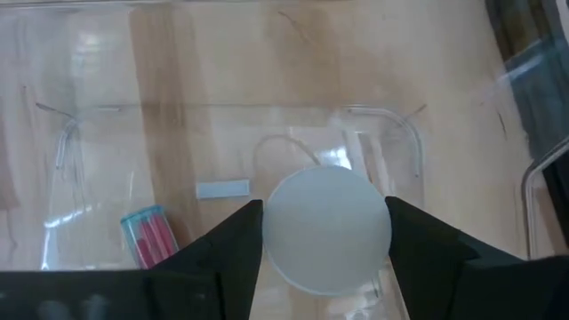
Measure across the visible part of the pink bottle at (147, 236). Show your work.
Real size ≈ 2.5 cm
Endpoints: (128, 245), (170, 228)
Apparent size = sqrt((170 - 128)^2 + (245 - 228)^2) = 45 px
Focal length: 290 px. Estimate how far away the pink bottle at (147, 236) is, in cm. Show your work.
Depth = focal length * real size / apparent size = 290 * 2.5 / 45 = 16.1 cm
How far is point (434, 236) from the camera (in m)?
0.071
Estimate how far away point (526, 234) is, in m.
0.163
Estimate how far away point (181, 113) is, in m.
0.186
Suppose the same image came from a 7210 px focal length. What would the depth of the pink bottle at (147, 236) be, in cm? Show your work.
Depth = focal length * real size / apparent size = 7210 * 2.5 / 45 = 400.6 cm
